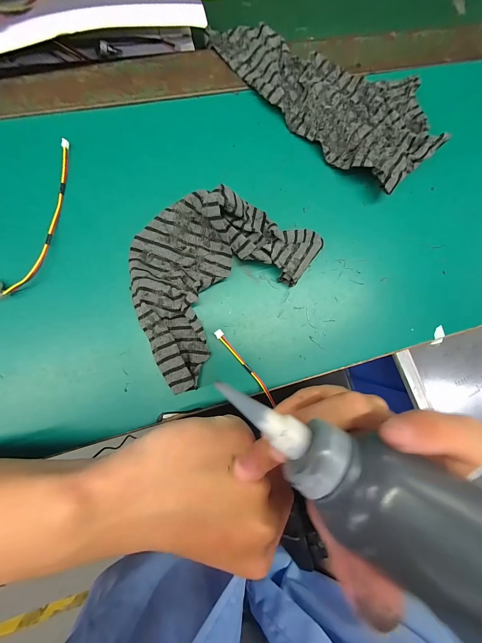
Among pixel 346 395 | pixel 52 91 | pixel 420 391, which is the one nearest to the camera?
pixel 346 395

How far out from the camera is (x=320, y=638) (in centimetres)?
20.3

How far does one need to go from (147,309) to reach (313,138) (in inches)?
9.50

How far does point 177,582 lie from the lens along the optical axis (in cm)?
22.8

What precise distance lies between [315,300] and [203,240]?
125 mm

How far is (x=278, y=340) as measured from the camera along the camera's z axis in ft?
0.828

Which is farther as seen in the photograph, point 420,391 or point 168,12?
point 420,391

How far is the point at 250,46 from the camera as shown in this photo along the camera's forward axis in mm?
270

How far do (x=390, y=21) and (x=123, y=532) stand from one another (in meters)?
0.591

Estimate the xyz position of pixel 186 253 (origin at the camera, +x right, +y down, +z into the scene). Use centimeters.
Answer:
(-5.1, -6.3, 24.1)

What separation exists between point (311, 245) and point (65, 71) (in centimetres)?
28.6

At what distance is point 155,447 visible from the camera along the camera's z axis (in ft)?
0.492

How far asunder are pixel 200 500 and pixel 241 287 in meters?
0.173

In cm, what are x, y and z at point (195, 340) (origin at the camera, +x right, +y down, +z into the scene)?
(-4.1, 1.7, 23.5)

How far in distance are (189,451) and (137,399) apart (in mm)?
105

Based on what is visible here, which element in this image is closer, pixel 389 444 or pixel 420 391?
pixel 389 444

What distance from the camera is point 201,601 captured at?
0.686 feet

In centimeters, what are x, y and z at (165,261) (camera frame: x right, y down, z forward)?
(-6.9, -5.5, 23.8)

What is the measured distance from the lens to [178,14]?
0.241 m

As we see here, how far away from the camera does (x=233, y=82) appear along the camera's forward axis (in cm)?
26.7

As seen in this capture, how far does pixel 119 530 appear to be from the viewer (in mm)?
132

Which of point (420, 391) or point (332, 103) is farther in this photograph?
point (420, 391)

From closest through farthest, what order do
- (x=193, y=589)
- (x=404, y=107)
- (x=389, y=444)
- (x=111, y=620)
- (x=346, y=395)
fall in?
(x=389, y=444) → (x=346, y=395) → (x=111, y=620) → (x=193, y=589) → (x=404, y=107)
